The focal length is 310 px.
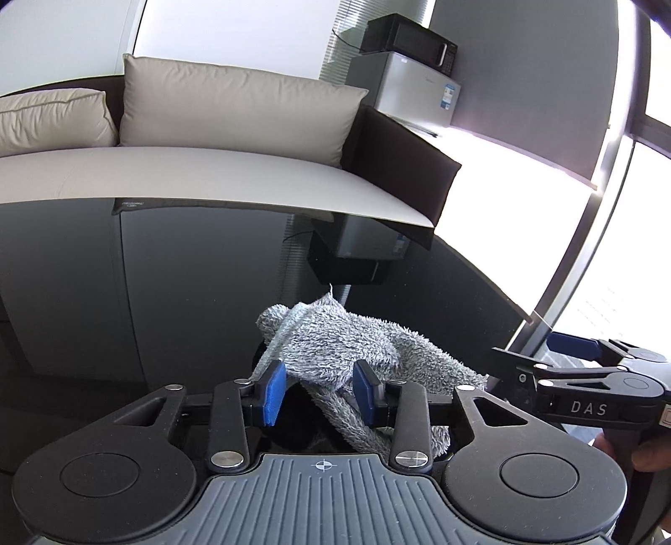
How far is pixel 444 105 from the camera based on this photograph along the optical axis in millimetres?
1312

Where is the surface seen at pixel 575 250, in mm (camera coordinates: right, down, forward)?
(928, -162, 857)

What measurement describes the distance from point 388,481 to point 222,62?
154.8 cm

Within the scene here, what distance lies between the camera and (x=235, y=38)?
1.012m

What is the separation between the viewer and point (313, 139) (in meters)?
1.107

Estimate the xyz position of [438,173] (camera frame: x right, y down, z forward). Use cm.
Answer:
(34.8, -35.9, 83.9)

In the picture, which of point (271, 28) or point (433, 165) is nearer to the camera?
point (433, 165)

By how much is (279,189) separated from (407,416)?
0.698m

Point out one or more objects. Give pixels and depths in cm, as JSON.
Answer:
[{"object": "glossy black tabletop", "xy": [168, 294], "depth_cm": 25.2}, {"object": "crumpled grey towel", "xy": [352, 348], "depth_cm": 18.4}]

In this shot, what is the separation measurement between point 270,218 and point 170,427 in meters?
0.397

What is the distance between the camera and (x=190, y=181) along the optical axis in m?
0.625

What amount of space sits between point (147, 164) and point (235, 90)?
47.3 centimetres

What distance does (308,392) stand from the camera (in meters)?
0.185

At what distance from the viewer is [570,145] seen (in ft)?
2.612

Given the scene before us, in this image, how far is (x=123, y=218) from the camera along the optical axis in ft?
1.144

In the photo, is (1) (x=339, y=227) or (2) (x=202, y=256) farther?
(1) (x=339, y=227)

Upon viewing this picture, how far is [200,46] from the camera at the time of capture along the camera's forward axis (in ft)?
3.246

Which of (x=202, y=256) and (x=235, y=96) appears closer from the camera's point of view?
(x=202, y=256)
